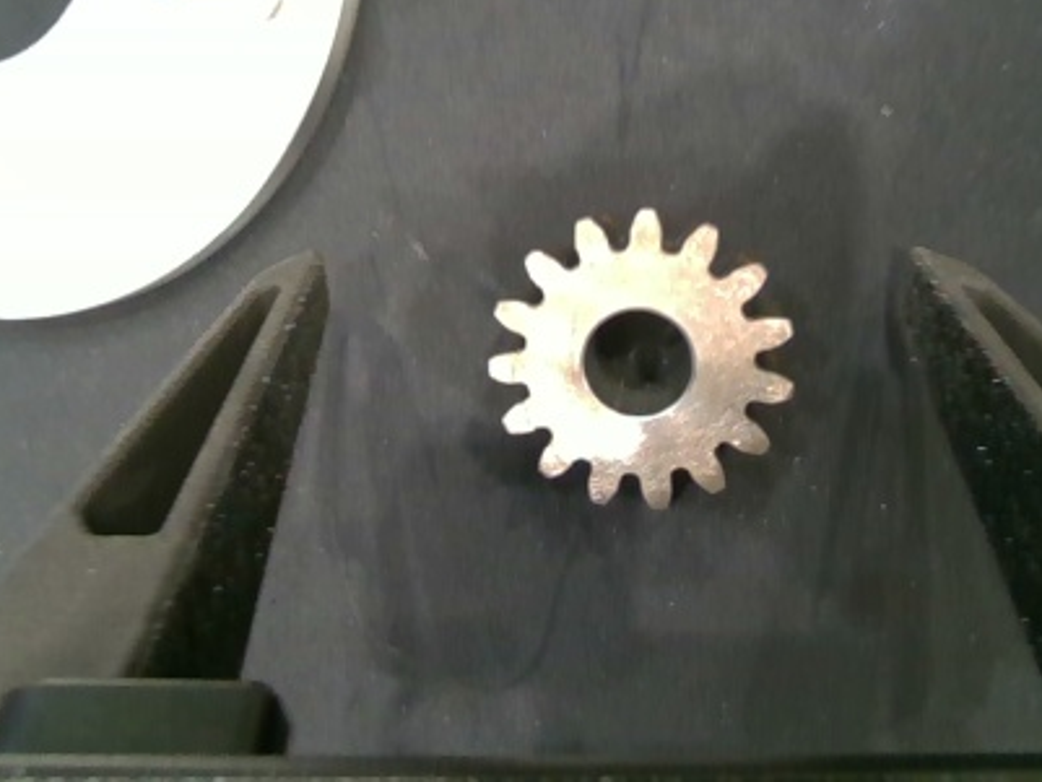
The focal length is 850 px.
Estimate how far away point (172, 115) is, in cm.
14.3
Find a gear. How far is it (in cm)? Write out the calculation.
Pixel: (643, 297)
Endpoints: (631, 474), (655, 213)
Apparent size = √((655 − 631)² + (474 − 213)²) = 262 px
Real size ≈ 4.0 cm
Depth = focal length × real size / apparent size = 850 × 4.0 / 262 = 13.0 cm
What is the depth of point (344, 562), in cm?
15.7
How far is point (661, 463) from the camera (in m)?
0.128
